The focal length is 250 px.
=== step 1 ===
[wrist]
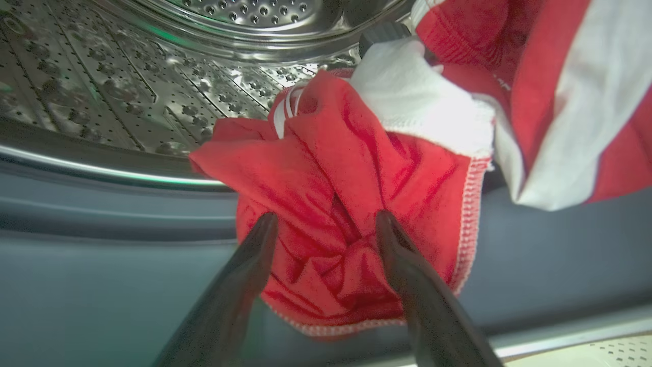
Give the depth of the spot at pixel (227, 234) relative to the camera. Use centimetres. 12.3 centimeters
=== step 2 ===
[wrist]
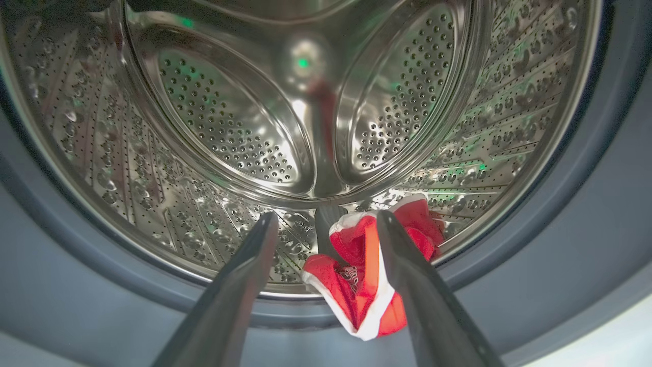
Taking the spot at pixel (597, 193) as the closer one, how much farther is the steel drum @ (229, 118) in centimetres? 28.2 centimeters
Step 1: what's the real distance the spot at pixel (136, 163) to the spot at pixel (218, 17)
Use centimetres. 29.2 centimeters
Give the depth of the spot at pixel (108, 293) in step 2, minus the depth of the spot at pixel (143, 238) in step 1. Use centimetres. 3.5 centimeters
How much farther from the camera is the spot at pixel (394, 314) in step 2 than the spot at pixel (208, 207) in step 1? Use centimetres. 5.0 centimeters
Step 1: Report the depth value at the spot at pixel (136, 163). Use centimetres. 12.0 centimeters
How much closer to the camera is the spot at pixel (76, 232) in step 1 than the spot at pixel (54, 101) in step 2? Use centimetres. 13.8 centimeters
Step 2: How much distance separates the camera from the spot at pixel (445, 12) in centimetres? 32.7 centimeters
